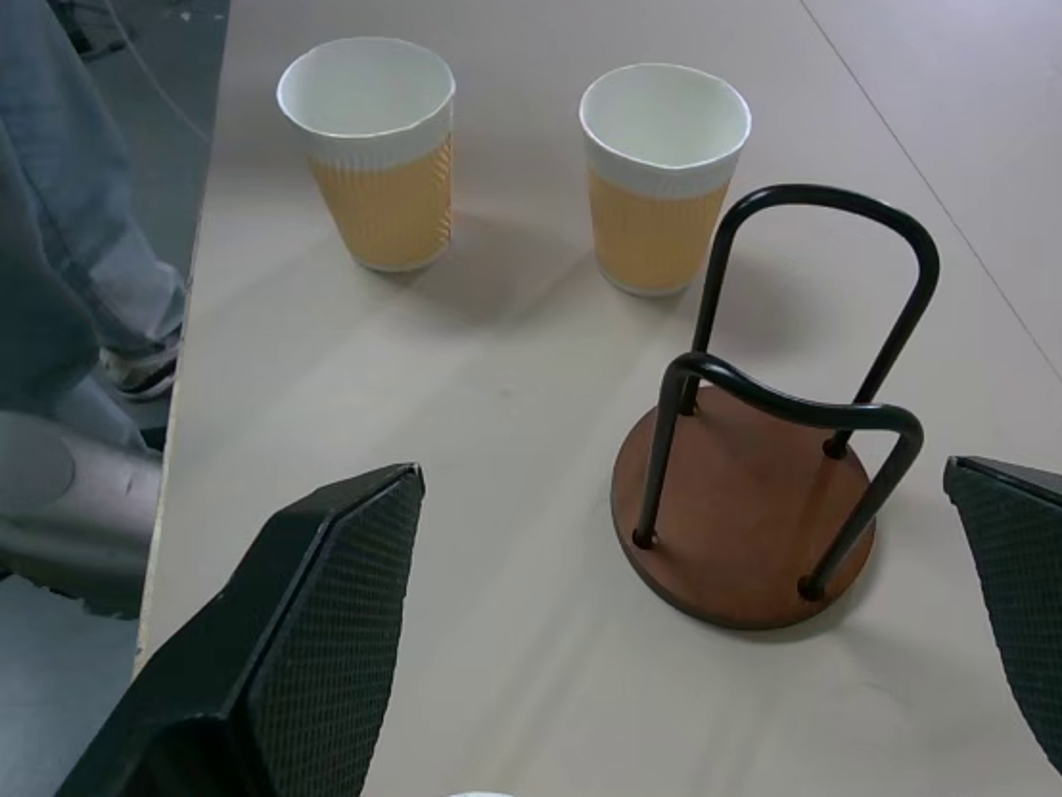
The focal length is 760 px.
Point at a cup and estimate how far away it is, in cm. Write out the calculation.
Pixel: (365, 102)
Endpoints: (360, 262), (366, 36)
Apparent size = √((366 - 360)² + (262 - 36)²) = 226 px
True size ≈ 10.0 cm
Depth = focal length × true size / apparent size = 760 × 10.0 / 226 = 33.6 cm
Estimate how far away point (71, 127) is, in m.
0.824
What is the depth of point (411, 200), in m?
0.329
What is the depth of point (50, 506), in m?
0.420
